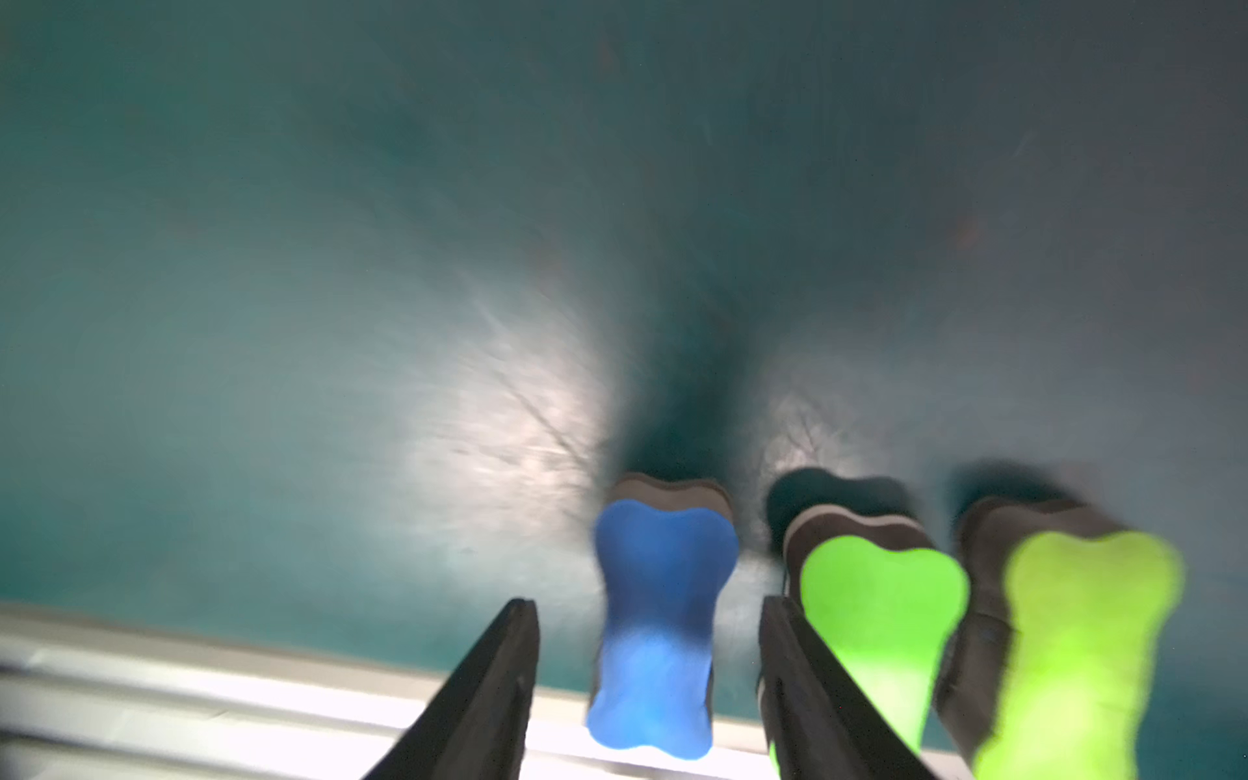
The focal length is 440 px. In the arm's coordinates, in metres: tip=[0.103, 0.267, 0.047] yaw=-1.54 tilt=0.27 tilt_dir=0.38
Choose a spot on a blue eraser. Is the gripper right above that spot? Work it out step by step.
Blue eraser: at (665, 561)
Where the gripper would land: (655, 582)
Gap right in the image ≈ 0.002 m
Gap up in the image ≈ 0.005 m
Image right, in the arm's axes = (cos(yaw), sin(yaw)) = (cos(-1.54), sin(-1.54)) = (0.031, -1.000)
Image up, in the arm's axes = (-sin(yaw), cos(yaw)) = (1.000, 0.031)
Move = gap right * image right + gap up * image up = 0.002 * (0.031, -1.000) + 0.005 * (1.000, 0.031) = (0.005, -0.002) m
Goal = tip + move = (0.103, 0.267) + (0.005, -0.002) = (0.108, 0.265) m
Distance to move = sqrt(0.005^2 + (-0.002)^2) = 0.005 m
Lined up (within 0.02 m)? 0.005 < 0.02, so yes
